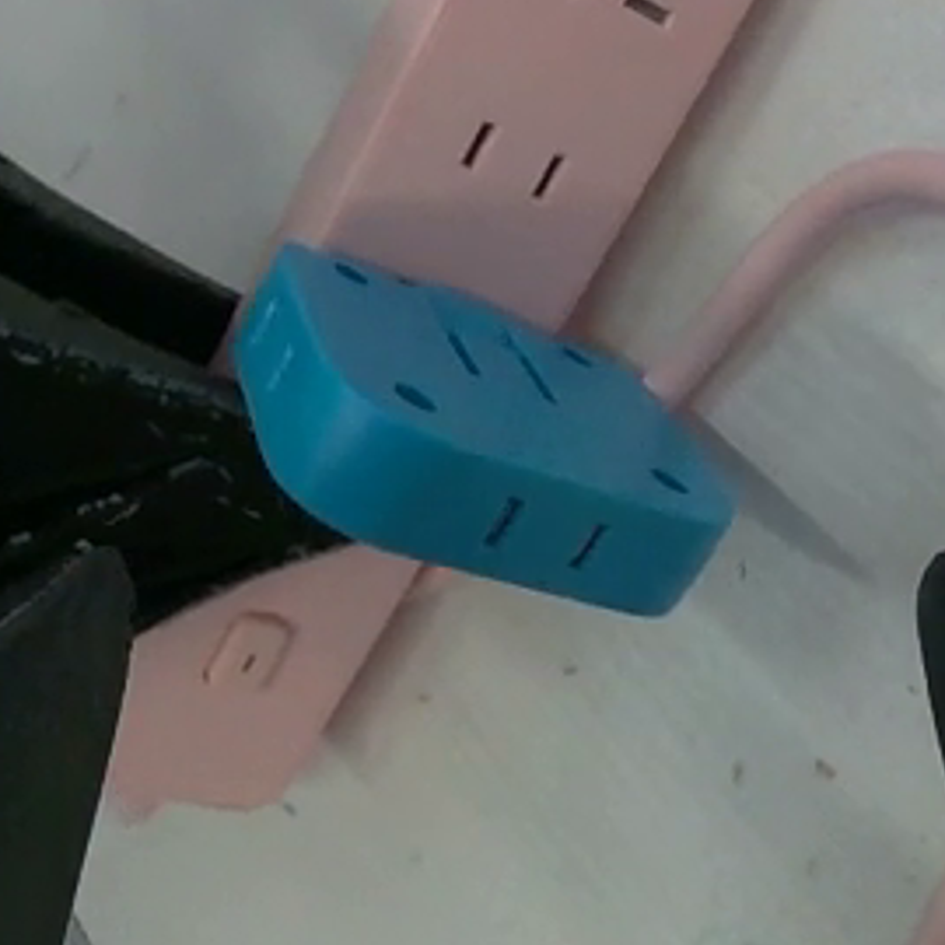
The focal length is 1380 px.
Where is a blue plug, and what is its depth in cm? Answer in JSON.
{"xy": [474, 442], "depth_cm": 16.5}
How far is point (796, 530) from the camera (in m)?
0.216
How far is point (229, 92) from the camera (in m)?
0.298
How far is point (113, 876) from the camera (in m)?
0.335
